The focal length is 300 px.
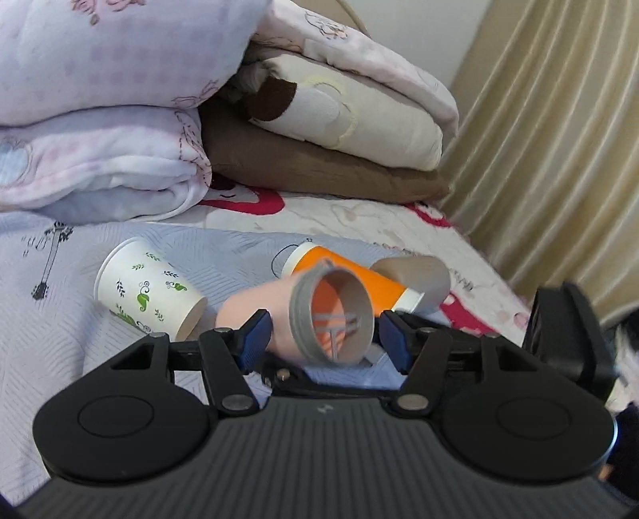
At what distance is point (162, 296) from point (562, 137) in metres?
1.193

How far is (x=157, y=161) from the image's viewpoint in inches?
11.59

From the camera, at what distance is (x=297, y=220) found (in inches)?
20.16

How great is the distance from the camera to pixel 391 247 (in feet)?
1.919

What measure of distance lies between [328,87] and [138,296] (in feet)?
1.437

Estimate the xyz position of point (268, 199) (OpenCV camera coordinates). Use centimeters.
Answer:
(-10.1, -8.8, 53.8)

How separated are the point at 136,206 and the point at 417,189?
651 mm

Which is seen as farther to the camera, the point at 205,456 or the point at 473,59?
the point at 473,59

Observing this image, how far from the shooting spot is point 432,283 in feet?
1.155

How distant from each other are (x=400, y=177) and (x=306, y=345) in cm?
63.5

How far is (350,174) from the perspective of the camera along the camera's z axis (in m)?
0.613

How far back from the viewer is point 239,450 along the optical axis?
44 millimetres

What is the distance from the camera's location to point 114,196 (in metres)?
0.298

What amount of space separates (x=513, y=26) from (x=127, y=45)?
56.02 inches

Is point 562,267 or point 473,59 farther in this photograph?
point 473,59

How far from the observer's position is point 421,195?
0.766m

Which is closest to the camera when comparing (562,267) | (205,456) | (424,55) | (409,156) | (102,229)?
(205,456)

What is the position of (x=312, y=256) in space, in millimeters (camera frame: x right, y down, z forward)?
(-12, 10, 311)

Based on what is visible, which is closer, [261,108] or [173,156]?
[173,156]

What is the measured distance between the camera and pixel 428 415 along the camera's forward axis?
0.183 feet

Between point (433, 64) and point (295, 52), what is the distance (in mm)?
951

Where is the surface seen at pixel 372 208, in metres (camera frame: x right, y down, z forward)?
(0.112, -0.089, 0.673)

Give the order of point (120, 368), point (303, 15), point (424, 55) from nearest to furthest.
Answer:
point (120, 368), point (303, 15), point (424, 55)
